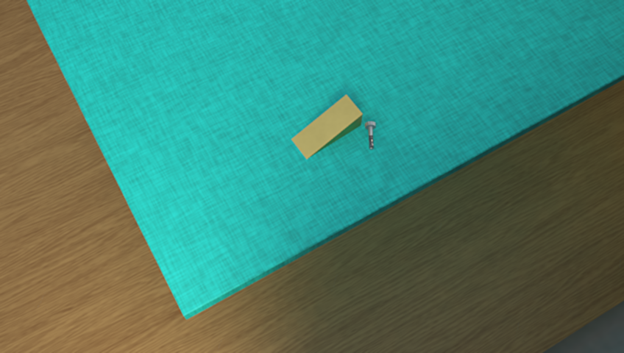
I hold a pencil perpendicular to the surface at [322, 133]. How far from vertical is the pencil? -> about 19°
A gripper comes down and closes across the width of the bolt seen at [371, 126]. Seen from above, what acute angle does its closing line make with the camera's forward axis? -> about 90°
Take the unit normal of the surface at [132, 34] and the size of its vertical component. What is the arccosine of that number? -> about 0°
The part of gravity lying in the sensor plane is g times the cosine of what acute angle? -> about 66°
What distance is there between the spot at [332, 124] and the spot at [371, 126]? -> about 69 millimetres
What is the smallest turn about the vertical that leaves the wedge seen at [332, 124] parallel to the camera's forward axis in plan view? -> about 54°
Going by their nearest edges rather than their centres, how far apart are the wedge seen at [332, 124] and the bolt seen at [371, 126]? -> about 6 millimetres
